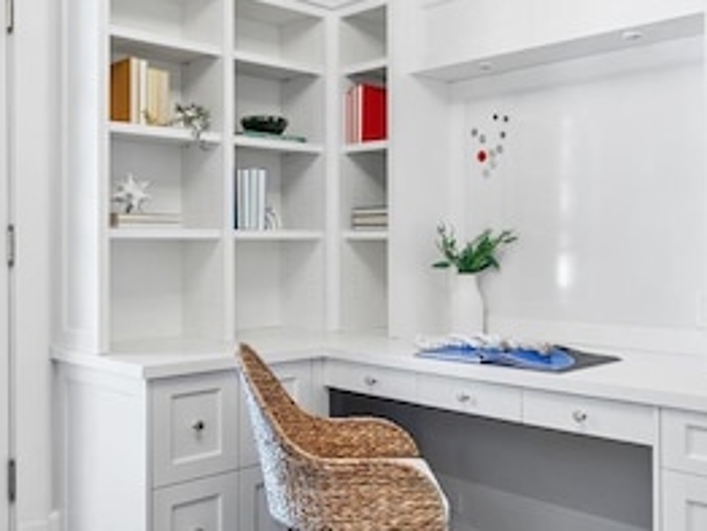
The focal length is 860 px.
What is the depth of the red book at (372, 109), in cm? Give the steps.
Edges: (373, 83), (372, 142)
Physical size ≈ 24.3 cm
Apparent size = √((373 − 372)² + (142 − 83)²) = 59 px
Depth = focal length × physical size ÷ apparent size = 860 × 24.3 ÷ 59 = 354.2 cm
